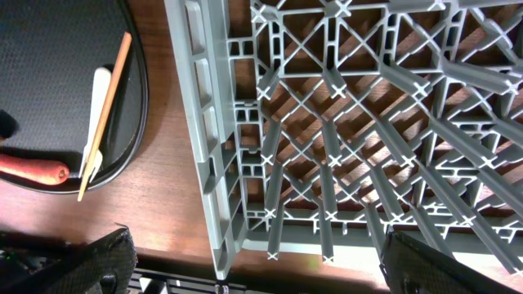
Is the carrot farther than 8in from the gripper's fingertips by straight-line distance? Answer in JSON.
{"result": true}

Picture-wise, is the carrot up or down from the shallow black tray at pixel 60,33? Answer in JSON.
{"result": "down"}

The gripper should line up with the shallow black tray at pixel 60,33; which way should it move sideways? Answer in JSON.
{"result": "left"}

